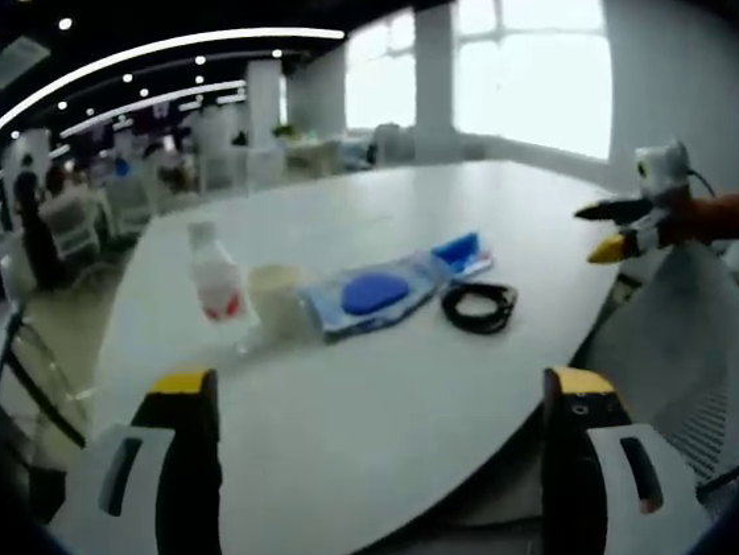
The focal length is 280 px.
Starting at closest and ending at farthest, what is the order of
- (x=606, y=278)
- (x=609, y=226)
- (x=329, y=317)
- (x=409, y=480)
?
1. (x=409, y=480)
2. (x=329, y=317)
3. (x=606, y=278)
4. (x=609, y=226)

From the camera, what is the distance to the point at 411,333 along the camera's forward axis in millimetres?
362

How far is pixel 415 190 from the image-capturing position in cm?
98.9

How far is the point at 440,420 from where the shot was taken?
24.8cm

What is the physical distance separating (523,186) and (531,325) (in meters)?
1.02

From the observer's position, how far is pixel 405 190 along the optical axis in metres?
0.99

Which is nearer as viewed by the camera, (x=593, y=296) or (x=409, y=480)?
(x=409, y=480)

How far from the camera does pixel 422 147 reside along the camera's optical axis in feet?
5.48

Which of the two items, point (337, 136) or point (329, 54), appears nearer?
point (337, 136)

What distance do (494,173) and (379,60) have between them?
3255 millimetres

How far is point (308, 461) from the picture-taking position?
211 millimetres

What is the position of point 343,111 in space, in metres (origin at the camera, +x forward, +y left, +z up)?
(4.182, 0.459, 2.815)

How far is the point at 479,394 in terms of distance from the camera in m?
0.27

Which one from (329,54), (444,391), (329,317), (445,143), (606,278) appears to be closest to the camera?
(444,391)

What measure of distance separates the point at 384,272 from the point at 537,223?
1.752ft

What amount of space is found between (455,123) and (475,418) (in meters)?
3.15

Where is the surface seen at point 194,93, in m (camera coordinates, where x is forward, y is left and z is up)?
(3.918, 3.605, 3.620)

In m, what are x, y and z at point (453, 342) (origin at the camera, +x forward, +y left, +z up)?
(0.342, -0.107, -0.085)

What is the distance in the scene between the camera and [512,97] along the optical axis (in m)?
2.00

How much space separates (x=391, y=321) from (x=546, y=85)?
265.5cm

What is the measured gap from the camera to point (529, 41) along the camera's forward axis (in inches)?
61.10

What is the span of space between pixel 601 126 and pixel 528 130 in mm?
742
